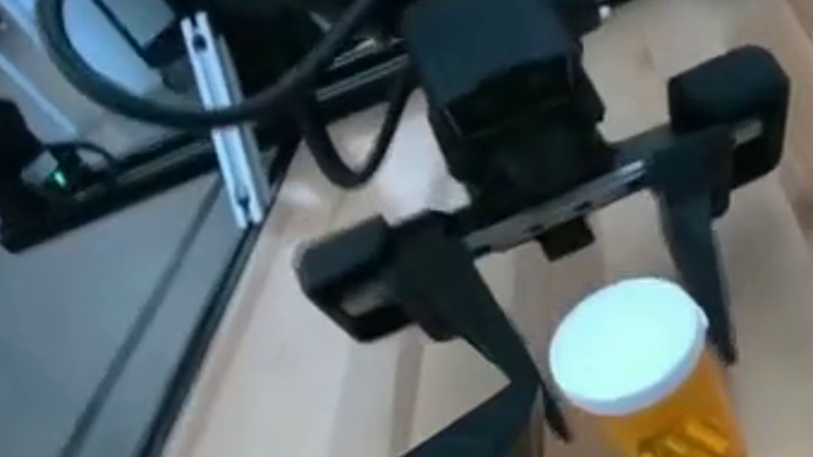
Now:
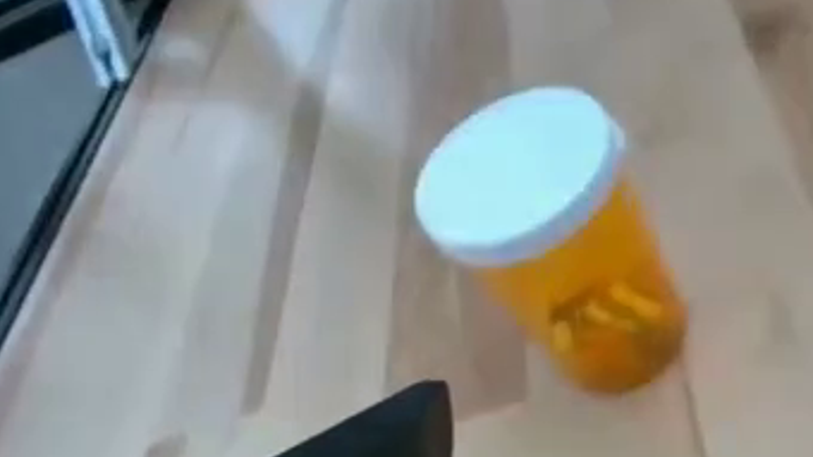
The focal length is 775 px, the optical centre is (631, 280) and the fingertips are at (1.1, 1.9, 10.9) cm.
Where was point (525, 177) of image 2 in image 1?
[633, 349]
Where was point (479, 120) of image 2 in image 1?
[592, 303]
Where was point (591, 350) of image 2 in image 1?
out of view
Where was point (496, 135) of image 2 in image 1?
[608, 316]
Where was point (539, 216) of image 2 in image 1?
[646, 380]
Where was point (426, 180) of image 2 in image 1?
[556, 350]
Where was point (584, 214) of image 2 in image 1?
[679, 378]
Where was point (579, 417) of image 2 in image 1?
out of view
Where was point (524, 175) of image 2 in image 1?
[633, 348]
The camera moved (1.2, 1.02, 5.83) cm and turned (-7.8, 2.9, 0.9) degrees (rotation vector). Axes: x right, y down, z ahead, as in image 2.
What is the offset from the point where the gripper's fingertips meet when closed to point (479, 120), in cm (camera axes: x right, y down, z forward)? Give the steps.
In image 1: (592, 303)
Lens distortion: small
Without the rotation = (592, 303) rotated by (7.8, -2.9, -0.9) degrees = (552, 198)
Parallax in y = 198 − 120 = 78 px
Pixels from centre = 198 − 280 = -82 px
Depth = (focal length × move down − pixels from centre × move ahead) / parallax = (775 × 1.02 − (-82) × 5.83) / 78 = (790.5 − (-478.06)) / 78 = 1268.56 / 78 = 16.3 cm
Right of the camera = (x − centre x) × depth / focal length = (479 − 631) × 16.3 / 775 = -3.2 cm
Down from the camera = (y − centre y) × depth / focal length = (120 − 280) × 16.3 / 775 = -3.4 cm
From the fingertips = (right, down, depth) − fingertips = (-3.2, -3.4, 16.3) − (1.1, 1.9, 10.9) = (-4.3, -5.3, 5.4) cm
Between the fingers? no
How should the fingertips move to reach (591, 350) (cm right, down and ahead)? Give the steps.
In image 1: out of view, so can't triangulate
Depth by eye ≈ 18.2 cm
Right of the camera = (x − centre x) × depth / focal length = (591 − 631) × 18.2 / 775 = -0.9 cm
Down from the camera = (y − centre y) × depth / focal length = (350 − 280) × 18.2 / 775 = 1.6 cm
From the fingertips = (right, down, depth) − fingertips = (-0.9, 1.6, 18.2) − (1.1, 1.9, 10.9) = (-2.0, -0.3, 7.3) cm
Between the fingers? no
